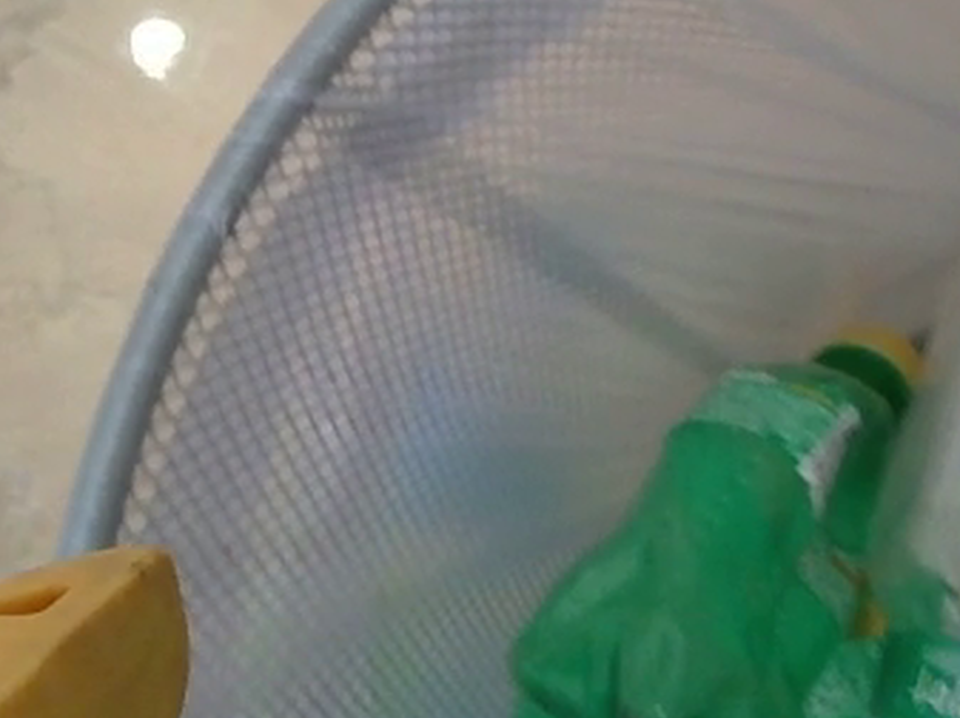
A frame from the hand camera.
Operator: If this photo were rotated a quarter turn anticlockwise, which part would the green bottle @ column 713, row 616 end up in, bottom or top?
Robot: Top.
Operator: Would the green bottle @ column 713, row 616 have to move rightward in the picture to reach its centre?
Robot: No.
